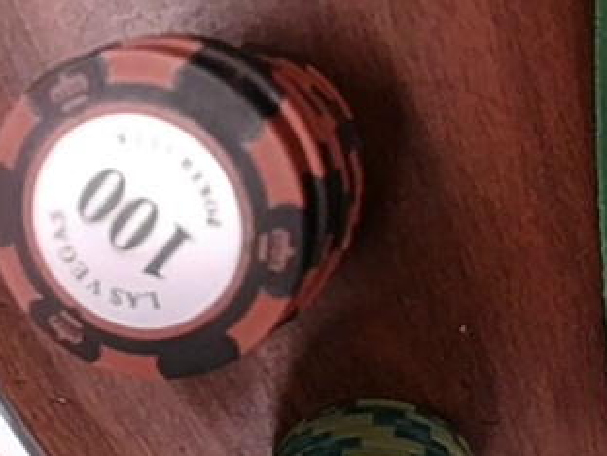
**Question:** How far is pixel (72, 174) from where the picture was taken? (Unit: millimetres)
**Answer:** 71 millimetres

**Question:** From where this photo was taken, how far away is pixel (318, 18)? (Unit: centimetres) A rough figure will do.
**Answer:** 10 centimetres

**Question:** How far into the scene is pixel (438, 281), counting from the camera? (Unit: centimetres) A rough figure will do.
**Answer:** 11 centimetres

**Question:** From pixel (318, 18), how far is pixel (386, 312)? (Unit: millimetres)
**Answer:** 49 millimetres

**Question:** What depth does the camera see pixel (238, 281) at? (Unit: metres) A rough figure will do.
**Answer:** 0.07 metres

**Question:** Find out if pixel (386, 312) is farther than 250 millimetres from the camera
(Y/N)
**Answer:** N

